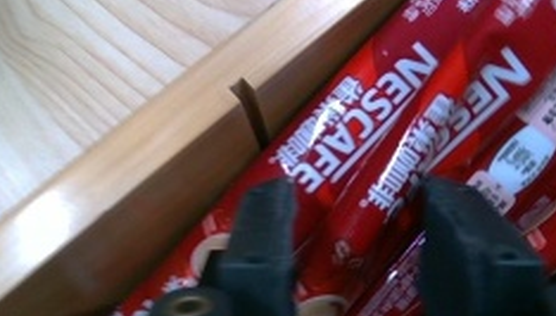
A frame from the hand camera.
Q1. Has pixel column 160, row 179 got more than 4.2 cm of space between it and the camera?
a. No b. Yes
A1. b

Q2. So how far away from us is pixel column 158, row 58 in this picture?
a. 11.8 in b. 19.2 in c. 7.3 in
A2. c

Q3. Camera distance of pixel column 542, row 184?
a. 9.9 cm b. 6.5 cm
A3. a

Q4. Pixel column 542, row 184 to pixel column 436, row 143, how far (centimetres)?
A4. 2.3 cm

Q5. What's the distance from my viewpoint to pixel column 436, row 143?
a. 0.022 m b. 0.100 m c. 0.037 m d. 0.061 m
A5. b

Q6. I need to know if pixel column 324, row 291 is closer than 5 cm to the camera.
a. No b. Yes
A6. a

